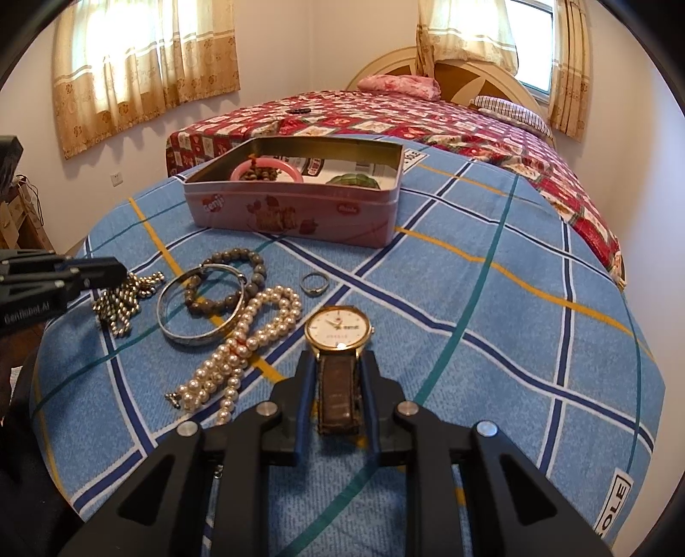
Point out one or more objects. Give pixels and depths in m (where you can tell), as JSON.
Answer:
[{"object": "pink tin", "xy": [296, 214], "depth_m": 0.196}, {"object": "dark bead bracelet", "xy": [231, 279]}, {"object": "wristwatch", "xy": [338, 329], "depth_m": 0.132}, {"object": "silver bangle", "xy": [201, 309]}, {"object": "pink bangle", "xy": [291, 171]}, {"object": "small ring", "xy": [315, 284]}]

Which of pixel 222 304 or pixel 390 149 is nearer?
pixel 222 304

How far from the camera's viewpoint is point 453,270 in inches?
6.92

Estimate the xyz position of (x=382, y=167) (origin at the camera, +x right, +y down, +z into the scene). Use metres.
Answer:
(0.059, -0.152, 0.291)

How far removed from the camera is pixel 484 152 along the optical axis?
1.324 feet

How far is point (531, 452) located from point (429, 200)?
0.244 m

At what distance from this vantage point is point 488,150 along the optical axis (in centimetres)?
42.0

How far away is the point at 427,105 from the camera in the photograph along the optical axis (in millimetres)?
1169

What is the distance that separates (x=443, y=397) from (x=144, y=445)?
153 mm

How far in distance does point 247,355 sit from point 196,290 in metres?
0.074

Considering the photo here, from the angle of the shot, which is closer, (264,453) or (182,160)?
(264,453)

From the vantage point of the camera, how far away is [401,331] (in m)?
0.143

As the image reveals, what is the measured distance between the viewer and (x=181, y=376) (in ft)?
0.405

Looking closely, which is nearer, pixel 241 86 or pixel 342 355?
pixel 342 355

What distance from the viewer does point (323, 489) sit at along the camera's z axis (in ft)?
0.275

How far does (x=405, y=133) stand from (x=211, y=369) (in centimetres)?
55.7

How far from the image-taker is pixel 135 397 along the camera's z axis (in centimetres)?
10.7

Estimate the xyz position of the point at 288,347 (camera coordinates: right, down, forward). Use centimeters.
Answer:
(-2.5, 3.0, 14.0)
